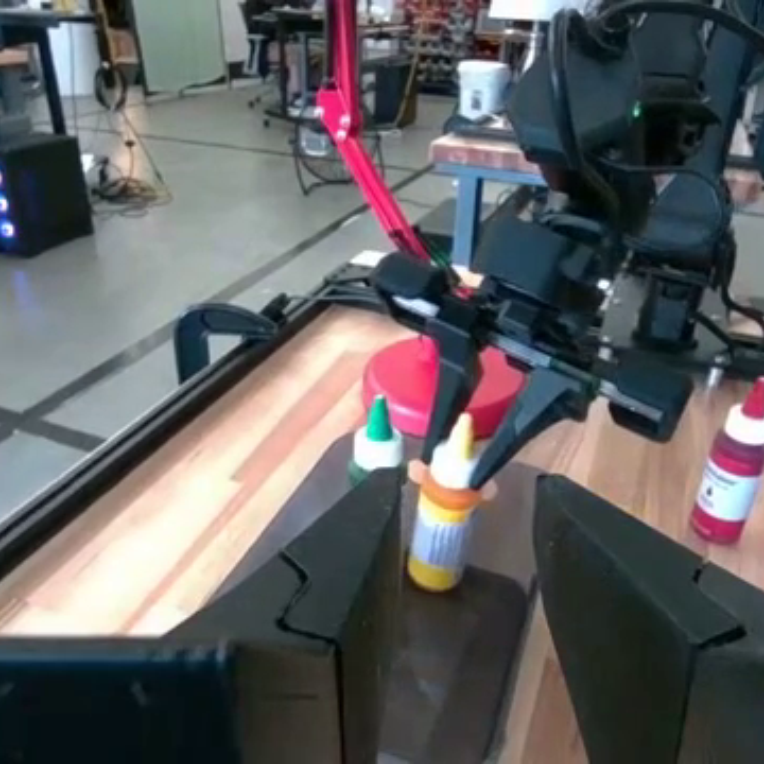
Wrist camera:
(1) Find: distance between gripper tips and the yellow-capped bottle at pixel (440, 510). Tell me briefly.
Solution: About 287 mm straight-line.
